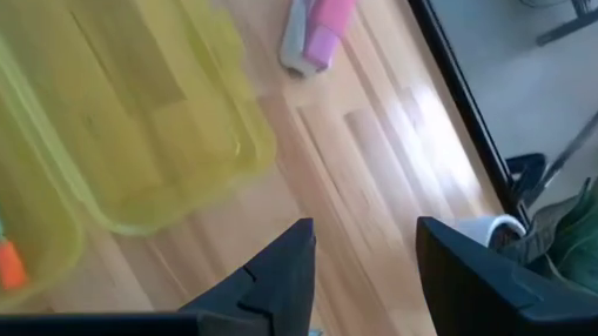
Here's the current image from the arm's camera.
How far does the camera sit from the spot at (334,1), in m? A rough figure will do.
0.32m
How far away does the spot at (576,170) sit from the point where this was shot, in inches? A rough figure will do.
100in
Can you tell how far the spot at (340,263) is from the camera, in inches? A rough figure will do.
14in
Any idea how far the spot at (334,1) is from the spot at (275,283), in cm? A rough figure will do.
31cm
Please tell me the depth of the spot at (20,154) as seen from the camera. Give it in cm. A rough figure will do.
24cm
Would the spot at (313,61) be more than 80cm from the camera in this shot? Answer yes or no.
no
